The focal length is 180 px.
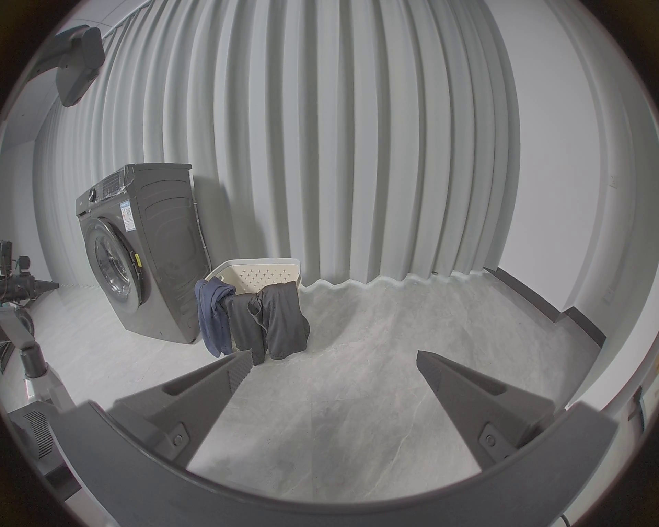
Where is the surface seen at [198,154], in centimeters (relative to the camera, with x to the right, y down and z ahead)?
(-74.9, -62.6, 77.9)

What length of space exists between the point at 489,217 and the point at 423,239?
625 millimetres

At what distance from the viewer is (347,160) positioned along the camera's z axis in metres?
0.899

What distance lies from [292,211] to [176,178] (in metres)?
0.638

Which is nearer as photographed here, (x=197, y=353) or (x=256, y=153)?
(x=197, y=353)

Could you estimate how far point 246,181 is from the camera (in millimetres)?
935

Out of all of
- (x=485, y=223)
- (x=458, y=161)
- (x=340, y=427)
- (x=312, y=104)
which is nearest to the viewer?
(x=340, y=427)

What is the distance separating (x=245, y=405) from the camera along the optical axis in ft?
1.638

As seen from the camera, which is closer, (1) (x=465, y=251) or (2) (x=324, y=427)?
(2) (x=324, y=427)

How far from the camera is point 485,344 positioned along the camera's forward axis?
67.5 cm

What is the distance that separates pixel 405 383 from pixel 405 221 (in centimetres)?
87.6

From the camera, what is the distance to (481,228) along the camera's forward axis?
108.3cm

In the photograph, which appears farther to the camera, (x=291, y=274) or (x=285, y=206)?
(x=285, y=206)

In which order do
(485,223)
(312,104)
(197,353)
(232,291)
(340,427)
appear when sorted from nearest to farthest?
1. (340,427)
2. (232,291)
3. (197,353)
4. (312,104)
5. (485,223)

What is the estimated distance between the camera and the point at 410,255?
45.91 inches

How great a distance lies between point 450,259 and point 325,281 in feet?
3.078

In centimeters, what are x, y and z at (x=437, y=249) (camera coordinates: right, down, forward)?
(77.2, -10.3, 116.4)

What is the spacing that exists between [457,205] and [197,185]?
5.356 ft

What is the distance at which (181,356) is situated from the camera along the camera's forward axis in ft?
2.116

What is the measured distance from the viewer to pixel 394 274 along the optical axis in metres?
1.221

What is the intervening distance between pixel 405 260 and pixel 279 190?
2.966 feet

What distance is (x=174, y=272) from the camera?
646 millimetres

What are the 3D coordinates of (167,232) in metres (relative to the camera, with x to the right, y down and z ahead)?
(-0.703, -0.137, 0.603)
